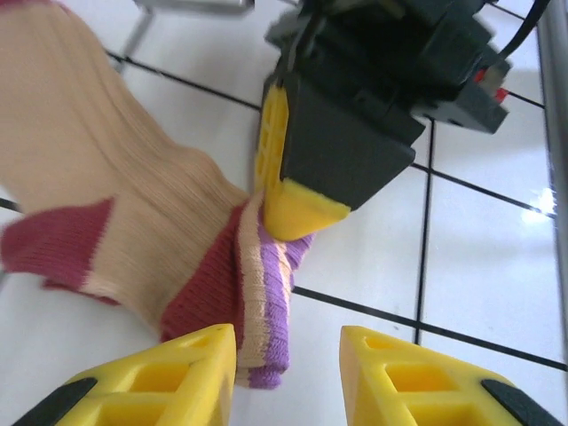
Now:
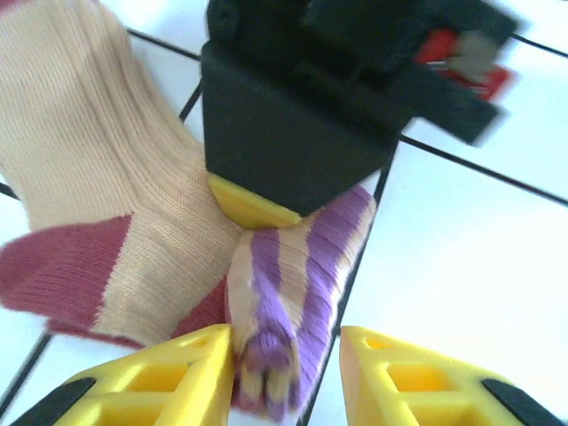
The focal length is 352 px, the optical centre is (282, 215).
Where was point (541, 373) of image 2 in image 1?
[399, 289]
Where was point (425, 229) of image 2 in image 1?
hidden
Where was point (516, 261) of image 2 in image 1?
[381, 211]
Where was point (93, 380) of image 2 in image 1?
on the gripper
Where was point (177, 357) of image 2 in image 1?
on the gripper
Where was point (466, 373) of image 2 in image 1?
on the gripper
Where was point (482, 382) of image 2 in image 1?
on the gripper
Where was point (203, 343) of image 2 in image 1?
on the gripper
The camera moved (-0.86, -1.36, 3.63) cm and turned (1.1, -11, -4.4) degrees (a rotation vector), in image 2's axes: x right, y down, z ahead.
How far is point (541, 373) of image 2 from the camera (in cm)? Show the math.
In image 1: (399, 289)
Lens distortion: small
Corrected for the turn = (399, 289) rotated by (-1.1, 11, 4.4) degrees = (474, 315)
Parallax in x = 474 - 541 = -67 px
Pixels from centre = 474 - 282 = 192 px
Depth = (focal length · move right - pixels from centre · move ahead) / parallax = (352 · (-0.86) - 192 · 3.63) / (-67) = (-302.72 - 696.96) / (-67) = -999.68 / (-67) = 14.9 cm
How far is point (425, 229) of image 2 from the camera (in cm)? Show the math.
In image 1: hidden, so can't triangulate
Depth by eye ≈ 16.0 cm
